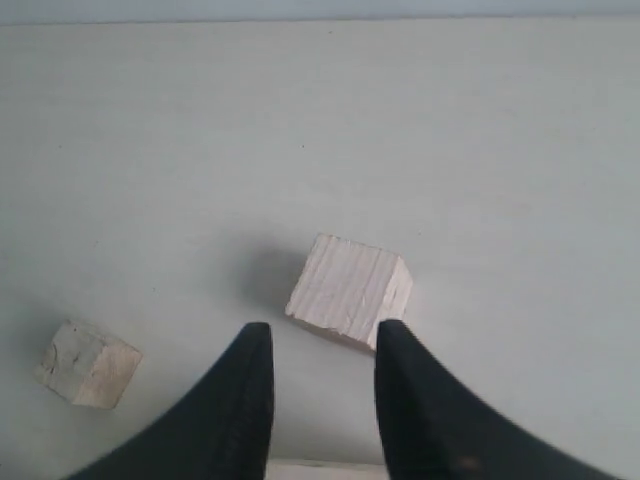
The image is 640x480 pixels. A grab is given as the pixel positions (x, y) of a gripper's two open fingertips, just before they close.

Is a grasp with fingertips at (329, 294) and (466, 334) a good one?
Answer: No

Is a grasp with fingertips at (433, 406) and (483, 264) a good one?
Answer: No

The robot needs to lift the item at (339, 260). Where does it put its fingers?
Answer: [[291, 288], [429, 310]]

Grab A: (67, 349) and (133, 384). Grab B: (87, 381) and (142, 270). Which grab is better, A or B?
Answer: A

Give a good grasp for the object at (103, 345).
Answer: [[54, 395], [145, 338]]

